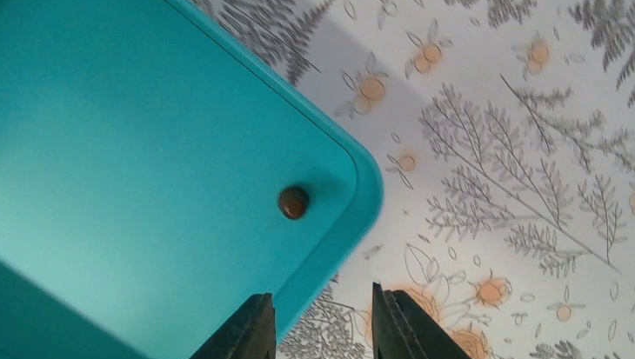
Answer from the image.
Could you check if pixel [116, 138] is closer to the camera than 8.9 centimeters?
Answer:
no
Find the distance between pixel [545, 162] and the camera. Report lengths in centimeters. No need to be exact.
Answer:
21 centimeters
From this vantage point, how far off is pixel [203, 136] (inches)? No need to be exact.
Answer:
7 inches
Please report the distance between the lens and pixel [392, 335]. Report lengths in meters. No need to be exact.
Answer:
0.08 meters
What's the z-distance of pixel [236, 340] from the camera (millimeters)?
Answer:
68 millimeters
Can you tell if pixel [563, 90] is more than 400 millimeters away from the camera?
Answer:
no
